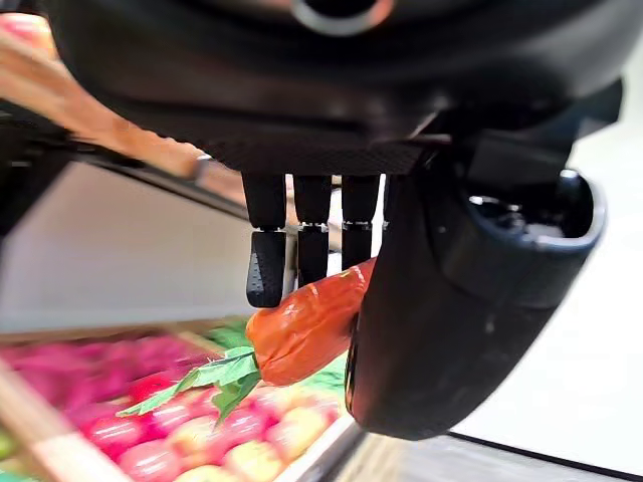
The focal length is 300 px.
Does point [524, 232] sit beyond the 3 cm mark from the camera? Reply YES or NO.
YES
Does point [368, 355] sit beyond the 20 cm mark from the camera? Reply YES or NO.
NO
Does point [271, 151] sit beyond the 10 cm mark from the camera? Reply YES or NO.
NO
